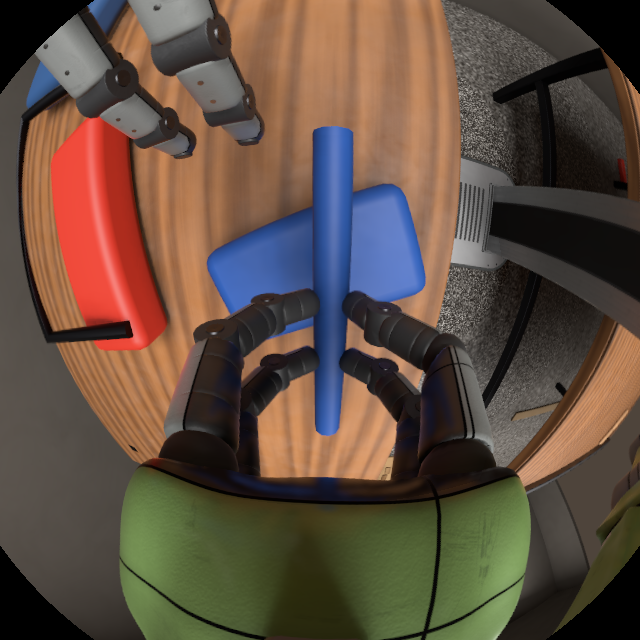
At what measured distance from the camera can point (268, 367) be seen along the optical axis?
0.395 ft

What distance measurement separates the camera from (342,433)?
40.7cm

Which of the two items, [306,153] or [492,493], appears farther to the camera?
[306,153]

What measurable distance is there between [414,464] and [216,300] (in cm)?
29.3

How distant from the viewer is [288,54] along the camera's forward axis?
144 mm

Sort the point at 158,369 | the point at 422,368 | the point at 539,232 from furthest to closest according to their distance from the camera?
the point at 539,232
the point at 158,369
the point at 422,368

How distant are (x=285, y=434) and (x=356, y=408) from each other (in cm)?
15.5

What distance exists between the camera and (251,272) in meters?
0.222

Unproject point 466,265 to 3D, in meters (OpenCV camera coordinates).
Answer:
(0.604, -0.225, 0.825)

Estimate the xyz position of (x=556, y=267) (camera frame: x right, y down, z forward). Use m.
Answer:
(0.659, -0.146, 0.408)

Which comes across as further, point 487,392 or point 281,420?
point 487,392

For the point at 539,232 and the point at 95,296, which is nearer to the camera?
the point at 95,296

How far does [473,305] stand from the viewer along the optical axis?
116.3 centimetres

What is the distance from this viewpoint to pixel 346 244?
0.357 feet

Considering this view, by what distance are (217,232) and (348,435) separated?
402mm

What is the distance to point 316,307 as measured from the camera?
120mm

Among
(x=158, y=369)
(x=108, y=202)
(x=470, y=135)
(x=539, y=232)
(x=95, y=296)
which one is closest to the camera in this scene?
(x=108, y=202)

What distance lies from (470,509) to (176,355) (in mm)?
417

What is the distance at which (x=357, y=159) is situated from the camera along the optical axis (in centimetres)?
20.9

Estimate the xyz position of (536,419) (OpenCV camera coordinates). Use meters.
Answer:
(2.460, 1.131, 1.701)

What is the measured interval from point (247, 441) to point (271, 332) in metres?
0.048

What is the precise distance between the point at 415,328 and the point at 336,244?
5.3 cm

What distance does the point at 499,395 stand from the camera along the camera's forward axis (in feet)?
4.910
